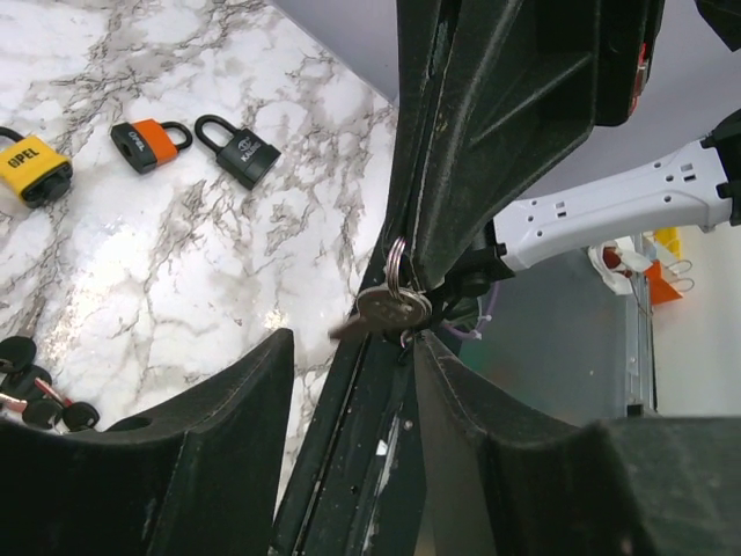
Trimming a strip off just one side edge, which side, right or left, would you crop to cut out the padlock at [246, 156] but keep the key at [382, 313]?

Left.

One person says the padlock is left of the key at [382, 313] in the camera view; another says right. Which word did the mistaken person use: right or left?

Right.

